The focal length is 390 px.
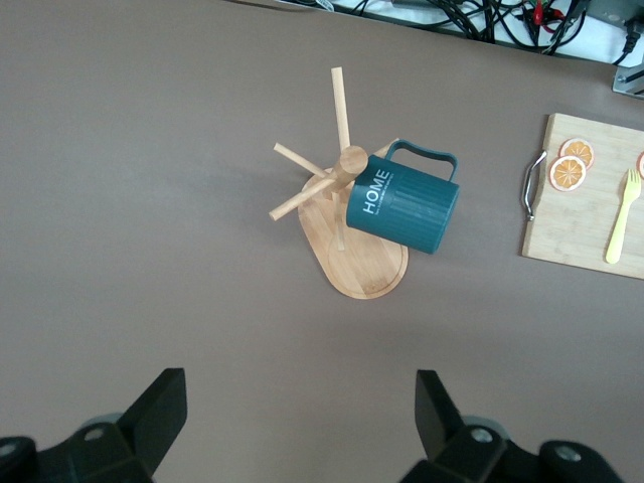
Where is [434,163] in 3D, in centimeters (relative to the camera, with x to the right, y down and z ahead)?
(17.7, -13.3, 63.1)

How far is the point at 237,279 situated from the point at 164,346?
0.517 feet

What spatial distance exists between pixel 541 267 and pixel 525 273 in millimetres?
30

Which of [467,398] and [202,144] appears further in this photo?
[467,398]

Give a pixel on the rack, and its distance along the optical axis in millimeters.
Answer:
(367,266), 623 millimeters

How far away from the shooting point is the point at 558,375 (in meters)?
0.662

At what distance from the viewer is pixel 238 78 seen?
0.605 meters

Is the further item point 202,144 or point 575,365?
point 575,365

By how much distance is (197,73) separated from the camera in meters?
0.600

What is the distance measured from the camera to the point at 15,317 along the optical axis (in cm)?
59.5

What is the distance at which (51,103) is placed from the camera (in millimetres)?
586

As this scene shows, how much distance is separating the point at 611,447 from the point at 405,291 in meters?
0.461

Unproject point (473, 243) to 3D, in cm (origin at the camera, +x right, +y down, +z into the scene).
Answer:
(24.5, -0.5, 64.3)

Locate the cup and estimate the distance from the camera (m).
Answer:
[403, 206], 0.380 m

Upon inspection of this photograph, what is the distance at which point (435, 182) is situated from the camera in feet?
1.264

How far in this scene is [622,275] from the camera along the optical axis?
65.4cm

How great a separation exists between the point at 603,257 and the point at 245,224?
0.591 meters

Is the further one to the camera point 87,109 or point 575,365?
point 575,365

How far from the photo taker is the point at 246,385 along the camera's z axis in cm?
62.5
